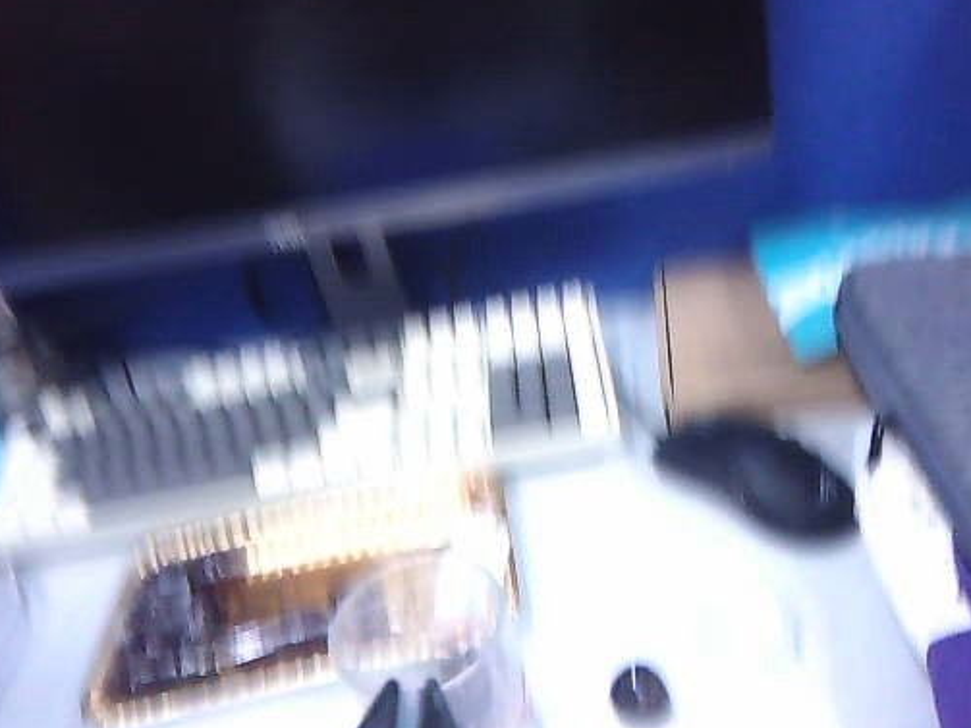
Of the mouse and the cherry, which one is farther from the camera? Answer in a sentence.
The mouse, it's more distant.
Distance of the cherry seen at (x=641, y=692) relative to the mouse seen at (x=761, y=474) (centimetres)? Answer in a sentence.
That's roughly 14.0 cm.
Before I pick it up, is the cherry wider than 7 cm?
no
